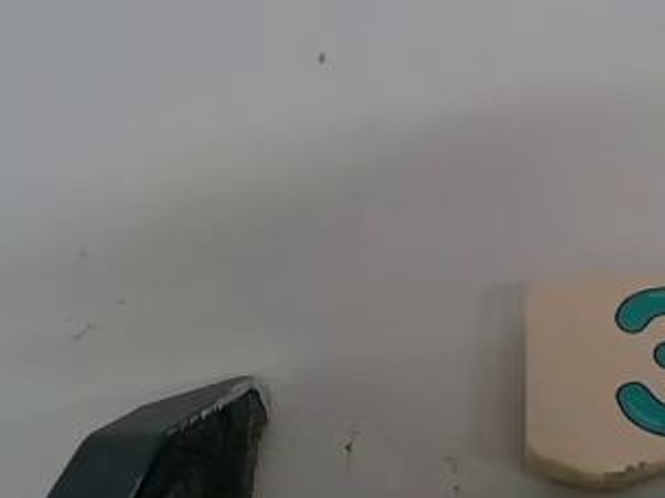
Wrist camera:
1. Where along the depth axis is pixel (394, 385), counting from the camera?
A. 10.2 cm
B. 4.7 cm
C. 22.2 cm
A. 10.2 cm
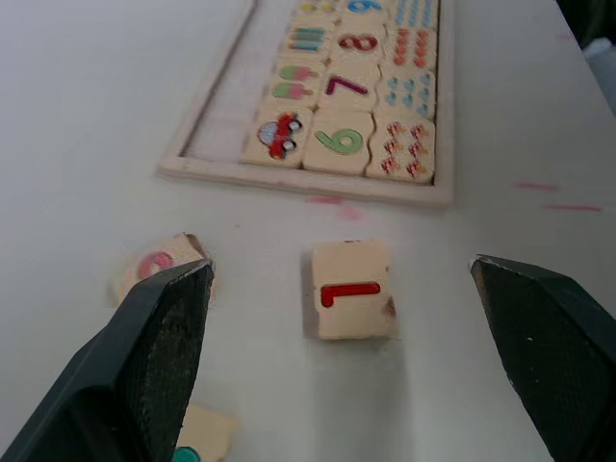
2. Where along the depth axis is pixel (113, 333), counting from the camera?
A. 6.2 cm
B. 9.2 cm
A. 6.2 cm
